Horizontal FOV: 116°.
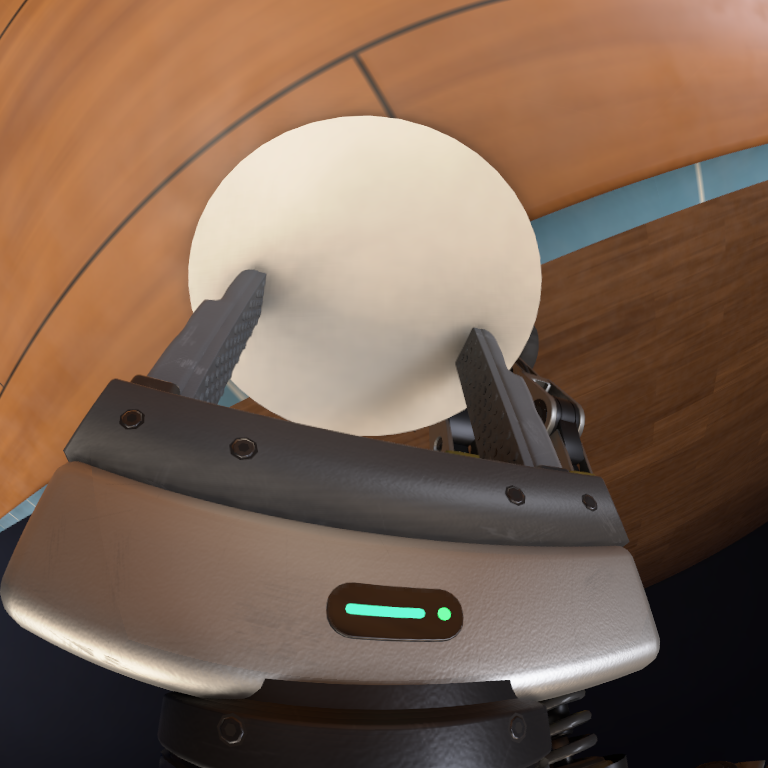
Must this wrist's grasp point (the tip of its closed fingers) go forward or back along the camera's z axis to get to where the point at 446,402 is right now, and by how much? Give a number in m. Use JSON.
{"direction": "forward", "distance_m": 0.033}

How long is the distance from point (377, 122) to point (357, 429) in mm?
143

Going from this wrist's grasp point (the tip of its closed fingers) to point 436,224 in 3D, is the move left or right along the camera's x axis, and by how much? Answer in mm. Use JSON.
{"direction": "right", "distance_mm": 26}

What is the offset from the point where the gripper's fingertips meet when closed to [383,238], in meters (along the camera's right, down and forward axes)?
(0.007, -0.028, -0.018)

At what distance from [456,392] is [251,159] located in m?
0.14

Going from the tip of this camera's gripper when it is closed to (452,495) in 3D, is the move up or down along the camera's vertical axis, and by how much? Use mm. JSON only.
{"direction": "down", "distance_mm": 46}

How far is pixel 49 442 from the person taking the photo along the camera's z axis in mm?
220

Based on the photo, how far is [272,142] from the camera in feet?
0.35

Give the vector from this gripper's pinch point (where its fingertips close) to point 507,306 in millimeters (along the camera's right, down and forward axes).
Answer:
(59, -6, 0)

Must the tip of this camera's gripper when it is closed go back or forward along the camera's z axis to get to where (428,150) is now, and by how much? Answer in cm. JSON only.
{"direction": "back", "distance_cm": 3.9}

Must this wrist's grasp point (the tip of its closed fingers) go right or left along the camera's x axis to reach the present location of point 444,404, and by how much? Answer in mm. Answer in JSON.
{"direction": "right", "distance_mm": 37}

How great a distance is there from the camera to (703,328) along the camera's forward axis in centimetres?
111.1

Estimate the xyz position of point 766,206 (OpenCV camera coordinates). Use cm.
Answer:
(141.3, -65.6, 76.2)

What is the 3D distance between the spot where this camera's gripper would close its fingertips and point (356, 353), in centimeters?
2.0

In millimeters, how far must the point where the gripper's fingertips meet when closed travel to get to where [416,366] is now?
34

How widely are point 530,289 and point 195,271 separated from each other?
0.454ft

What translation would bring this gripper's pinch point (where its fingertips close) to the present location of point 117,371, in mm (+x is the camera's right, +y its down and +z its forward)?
(-144, 19, 27)

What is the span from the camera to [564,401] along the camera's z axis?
0.69 meters

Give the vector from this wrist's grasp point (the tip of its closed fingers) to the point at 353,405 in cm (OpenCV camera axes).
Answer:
(-0.8, 3.7, 3.4)

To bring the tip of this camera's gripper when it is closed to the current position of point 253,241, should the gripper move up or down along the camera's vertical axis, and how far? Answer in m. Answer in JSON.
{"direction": "up", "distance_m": 0.028}
